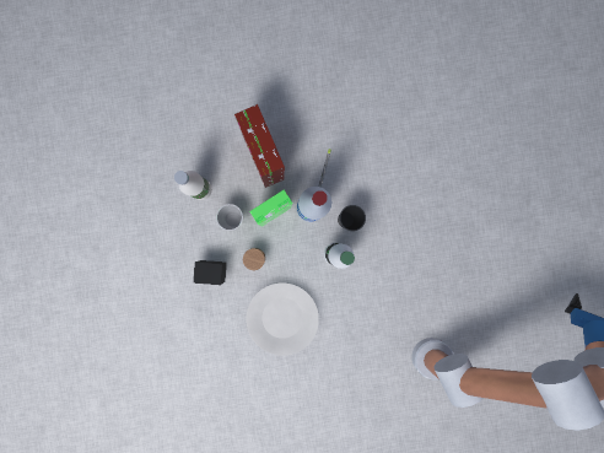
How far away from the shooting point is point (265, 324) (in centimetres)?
112.0

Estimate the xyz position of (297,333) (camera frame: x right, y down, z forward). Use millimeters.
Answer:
(-14, 296, 1123)

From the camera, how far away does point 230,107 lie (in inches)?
44.69

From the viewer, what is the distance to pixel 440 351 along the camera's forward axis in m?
1.086

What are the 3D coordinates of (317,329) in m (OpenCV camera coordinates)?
(0.040, 0.281, 1.109)

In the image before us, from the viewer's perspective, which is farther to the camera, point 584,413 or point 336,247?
point 336,247

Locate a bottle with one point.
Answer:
[193, 184]

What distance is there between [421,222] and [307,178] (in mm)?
338

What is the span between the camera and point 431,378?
3.636ft

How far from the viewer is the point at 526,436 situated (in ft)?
3.778

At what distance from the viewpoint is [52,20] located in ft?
3.664

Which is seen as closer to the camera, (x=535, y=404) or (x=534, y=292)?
(x=535, y=404)

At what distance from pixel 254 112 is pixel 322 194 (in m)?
0.258

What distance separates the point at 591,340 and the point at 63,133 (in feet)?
4.591

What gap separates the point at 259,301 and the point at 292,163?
391 mm

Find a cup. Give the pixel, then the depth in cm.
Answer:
(351,217), 114.0 cm

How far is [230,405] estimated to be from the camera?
1.113m

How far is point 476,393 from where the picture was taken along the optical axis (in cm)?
89.0

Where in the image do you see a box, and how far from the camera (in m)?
[210,273], 1.037 m

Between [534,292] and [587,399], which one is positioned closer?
[587,399]
